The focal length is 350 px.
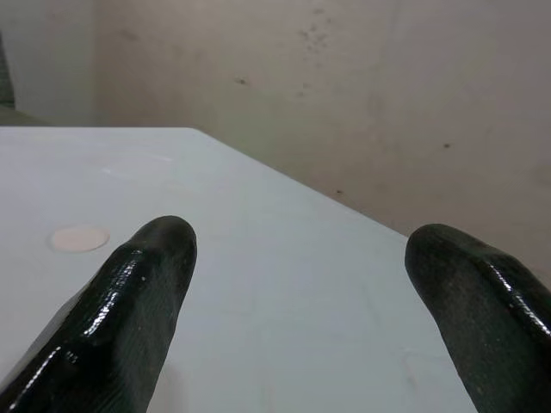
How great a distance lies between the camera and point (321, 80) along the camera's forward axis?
88.1 cm

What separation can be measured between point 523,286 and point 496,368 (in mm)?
17

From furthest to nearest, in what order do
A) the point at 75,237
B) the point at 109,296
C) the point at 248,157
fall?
the point at 248,157
the point at 75,237
the point at 109,296

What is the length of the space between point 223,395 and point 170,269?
0.177m

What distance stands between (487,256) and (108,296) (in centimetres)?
7.6

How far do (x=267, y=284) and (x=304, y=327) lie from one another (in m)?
0.063

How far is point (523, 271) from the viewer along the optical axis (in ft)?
0.233

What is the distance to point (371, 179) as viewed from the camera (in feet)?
2.778

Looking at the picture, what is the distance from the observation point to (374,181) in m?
0.843

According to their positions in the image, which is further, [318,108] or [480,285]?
[318,108]

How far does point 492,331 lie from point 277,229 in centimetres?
39.5

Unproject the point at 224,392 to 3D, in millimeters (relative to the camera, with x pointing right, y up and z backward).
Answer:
(-36, -118, -222)

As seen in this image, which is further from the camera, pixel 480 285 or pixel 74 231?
pixel 74 231

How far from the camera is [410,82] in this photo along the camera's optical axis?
2.606ft

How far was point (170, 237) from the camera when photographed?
86mm

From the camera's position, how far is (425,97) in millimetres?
793

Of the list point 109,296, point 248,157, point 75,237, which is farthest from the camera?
point 248,157

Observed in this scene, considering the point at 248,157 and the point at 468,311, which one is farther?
the point at 248,157

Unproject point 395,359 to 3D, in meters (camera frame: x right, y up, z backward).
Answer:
(0.090, -0.120, -0.276)

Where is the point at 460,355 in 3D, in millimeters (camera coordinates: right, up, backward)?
(40, -34, -79)

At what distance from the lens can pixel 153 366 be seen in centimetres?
7.2

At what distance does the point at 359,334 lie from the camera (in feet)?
0.974

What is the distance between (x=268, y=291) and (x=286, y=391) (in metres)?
0.110
